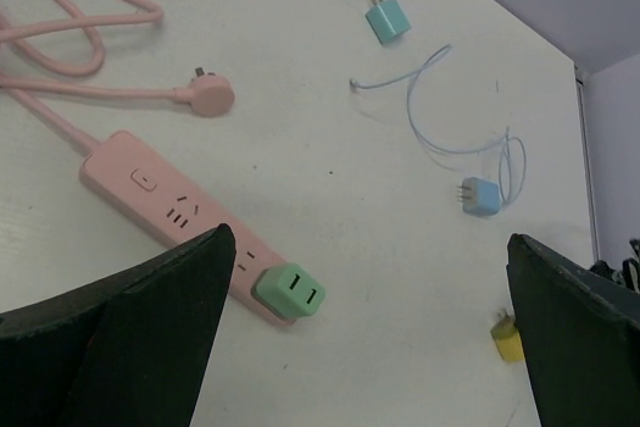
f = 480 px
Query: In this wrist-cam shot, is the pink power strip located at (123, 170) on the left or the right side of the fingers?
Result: The pink power strip located at (123, 170) is positioned to the gripper's left.
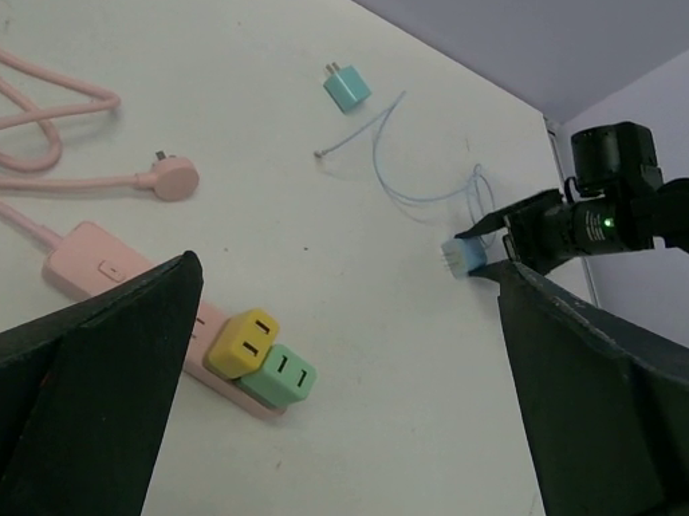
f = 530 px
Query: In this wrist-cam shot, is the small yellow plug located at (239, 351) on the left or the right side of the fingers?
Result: The small yellow plug located at (239, 351) is positioned to the gripper's left.
